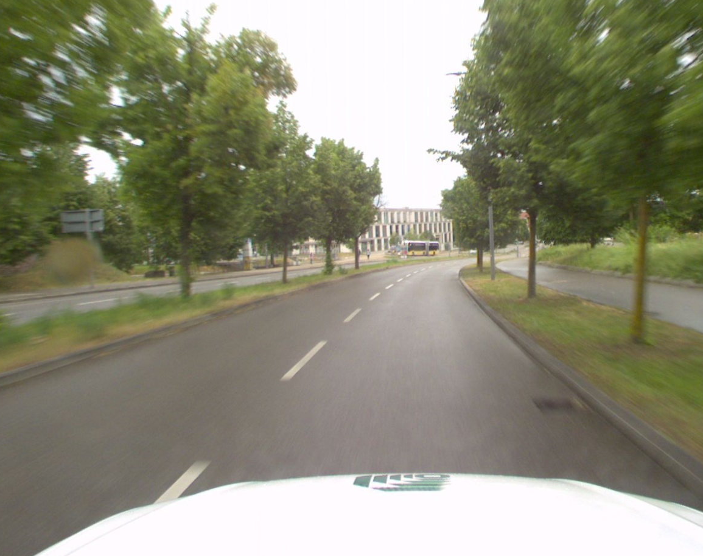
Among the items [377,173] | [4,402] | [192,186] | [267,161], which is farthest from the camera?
[377,173]

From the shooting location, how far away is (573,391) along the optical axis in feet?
19.7

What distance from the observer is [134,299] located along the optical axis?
1547 cm

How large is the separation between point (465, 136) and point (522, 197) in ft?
8.28

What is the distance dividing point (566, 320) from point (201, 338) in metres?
6.80

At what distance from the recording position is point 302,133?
1035 inches

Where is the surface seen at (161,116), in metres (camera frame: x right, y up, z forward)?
(-4.83, 4.13, 15.43)

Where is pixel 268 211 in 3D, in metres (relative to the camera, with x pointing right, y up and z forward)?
(-3.28, 2.67, 24.06)

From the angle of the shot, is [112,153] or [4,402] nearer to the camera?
[4,402]

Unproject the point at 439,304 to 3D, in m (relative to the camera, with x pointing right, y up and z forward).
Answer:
(2.52, -0.73, 16.44)

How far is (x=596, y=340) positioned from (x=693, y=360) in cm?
153

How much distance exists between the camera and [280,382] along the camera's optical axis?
7089 millimetres

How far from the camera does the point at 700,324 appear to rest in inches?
364

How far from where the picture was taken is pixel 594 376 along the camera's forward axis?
6391mm

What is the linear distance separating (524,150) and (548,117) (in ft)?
17.7

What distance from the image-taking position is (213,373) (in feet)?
25.3

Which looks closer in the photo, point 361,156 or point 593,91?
point 593,91

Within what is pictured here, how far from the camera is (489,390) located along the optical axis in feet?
21.0

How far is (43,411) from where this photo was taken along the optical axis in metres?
6.15

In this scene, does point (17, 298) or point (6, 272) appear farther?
point (6, 272)

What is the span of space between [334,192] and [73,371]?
66.1ft

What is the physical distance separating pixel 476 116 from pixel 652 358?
8864 millimetres

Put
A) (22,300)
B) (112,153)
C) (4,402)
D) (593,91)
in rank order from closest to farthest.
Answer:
(593,91) < (4,402) < (112,153) < (22,300)
